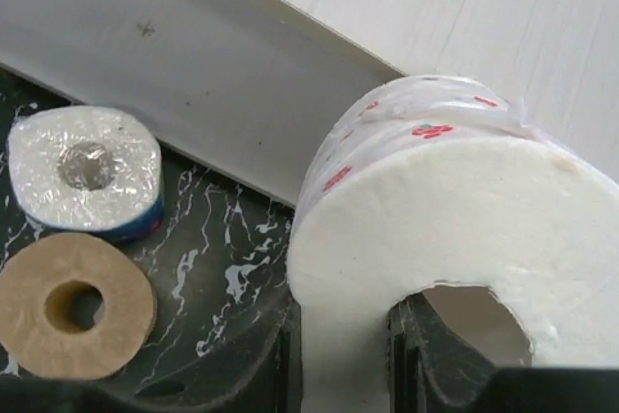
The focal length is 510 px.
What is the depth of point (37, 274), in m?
0.374
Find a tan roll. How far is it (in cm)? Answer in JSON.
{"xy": [37, 284], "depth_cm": 37.3}
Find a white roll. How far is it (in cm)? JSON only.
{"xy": [84, 162], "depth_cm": 39.2}
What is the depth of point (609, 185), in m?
0.111
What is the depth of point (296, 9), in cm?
21.9
